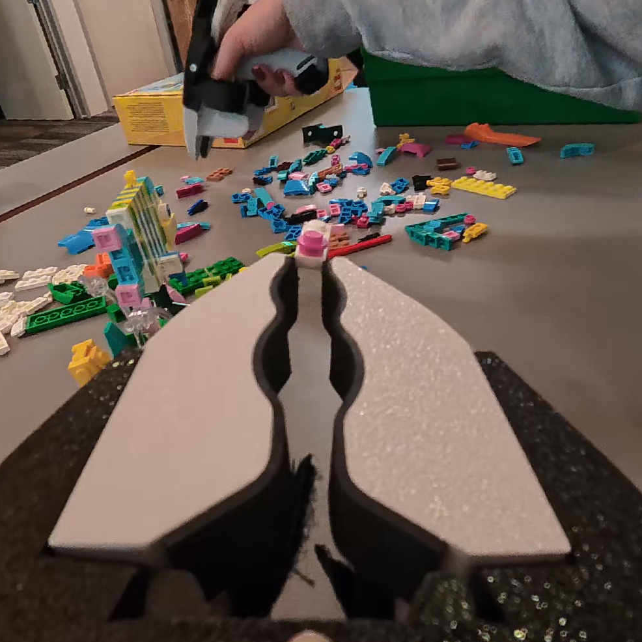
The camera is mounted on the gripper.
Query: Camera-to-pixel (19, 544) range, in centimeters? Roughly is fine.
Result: The range from the camera to pixel (19, 544) is 6 cm.
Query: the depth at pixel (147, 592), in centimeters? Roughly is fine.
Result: From where the picture was taken, pixel (147, 592) is about 6 cm away.
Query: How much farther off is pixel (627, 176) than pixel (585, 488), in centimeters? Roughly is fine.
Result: The depth offset of pixel (627, 176) relative to pixel (585, 488) is 33 cm.
